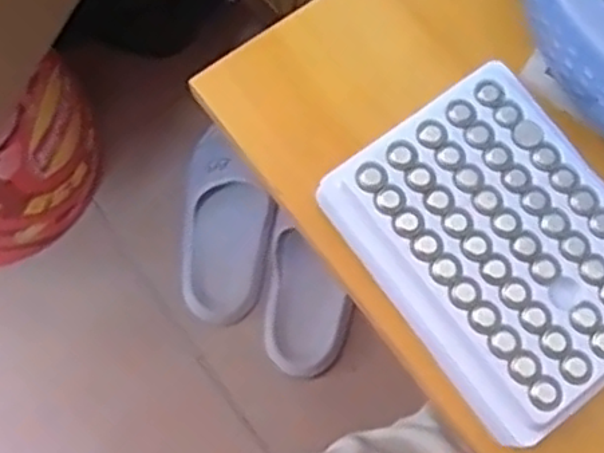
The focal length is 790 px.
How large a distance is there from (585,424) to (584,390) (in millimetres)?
32

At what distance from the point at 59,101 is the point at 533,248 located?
54.2 centimetres

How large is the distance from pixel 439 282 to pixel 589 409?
0.08 m

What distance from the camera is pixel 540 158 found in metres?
0.31

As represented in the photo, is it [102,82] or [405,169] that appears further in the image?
[102,82]

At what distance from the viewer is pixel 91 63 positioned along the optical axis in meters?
0.83

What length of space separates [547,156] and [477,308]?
69mm

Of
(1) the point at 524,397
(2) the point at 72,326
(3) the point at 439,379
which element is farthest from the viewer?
(2) the point at 72,326

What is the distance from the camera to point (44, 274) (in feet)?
2.88

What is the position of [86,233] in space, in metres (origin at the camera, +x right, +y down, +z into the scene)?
(-0.237, 0.008, 0.882)

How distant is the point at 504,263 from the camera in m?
0.30

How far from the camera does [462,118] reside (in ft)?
1.04

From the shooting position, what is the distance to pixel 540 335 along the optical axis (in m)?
0.29

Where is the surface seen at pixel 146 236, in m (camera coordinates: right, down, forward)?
(-0.174, 0.011, 0.898)

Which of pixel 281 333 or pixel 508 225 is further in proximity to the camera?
pixel 281 333

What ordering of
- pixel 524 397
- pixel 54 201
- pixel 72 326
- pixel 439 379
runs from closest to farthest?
1. pixel 524 397
2. pixel 439 379
3. pixel 54 201
4. pixel 72 326

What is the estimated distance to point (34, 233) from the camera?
811mm

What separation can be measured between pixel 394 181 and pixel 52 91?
488 millimetres

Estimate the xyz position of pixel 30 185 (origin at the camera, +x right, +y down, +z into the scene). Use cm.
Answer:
(-24.8, -3.8, 73.4)

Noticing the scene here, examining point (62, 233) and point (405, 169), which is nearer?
point (405, 169)

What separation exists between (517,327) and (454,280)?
2.9 cm

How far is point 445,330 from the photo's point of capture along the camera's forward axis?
0.974ft

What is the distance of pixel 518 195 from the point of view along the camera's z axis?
309 mm
